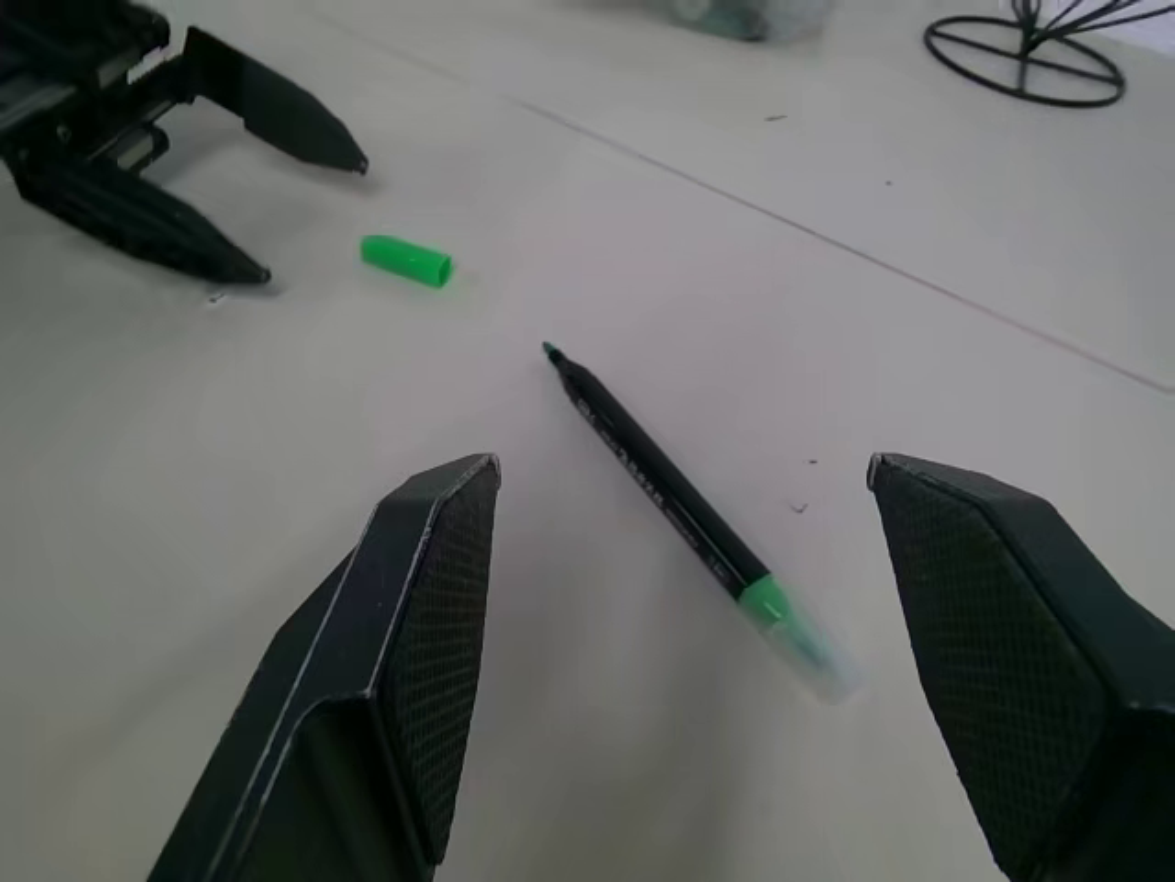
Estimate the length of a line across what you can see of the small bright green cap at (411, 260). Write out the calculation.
Physical size ≈ 3.2 cm
Edge pixels: (362, 244), (449, 273)
Size in the image = √((449 - 362)² + (273 - 244)²) = 92 px
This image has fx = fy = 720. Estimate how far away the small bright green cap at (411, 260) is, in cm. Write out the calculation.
Distance from the camera = focal length · physical size / size in the image = 720 · 3.2 / 92 = 25.0 cm
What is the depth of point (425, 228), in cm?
28.0
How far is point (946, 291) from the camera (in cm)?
28.3
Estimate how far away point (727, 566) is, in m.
0.180
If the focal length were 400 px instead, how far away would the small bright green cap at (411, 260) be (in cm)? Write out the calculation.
Distance from the camera = focal length · physical size / size in the image = 400 · 3.2 / 92 = 13.9 cm
